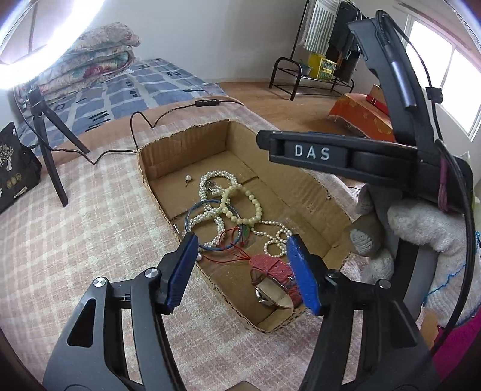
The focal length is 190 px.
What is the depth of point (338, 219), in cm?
20.8
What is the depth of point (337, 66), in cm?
166.7
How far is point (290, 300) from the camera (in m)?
0.152
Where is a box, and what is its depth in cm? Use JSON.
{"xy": [323, 67], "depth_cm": 154.5}
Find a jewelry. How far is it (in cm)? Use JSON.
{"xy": [251, 222], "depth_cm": 23.2}
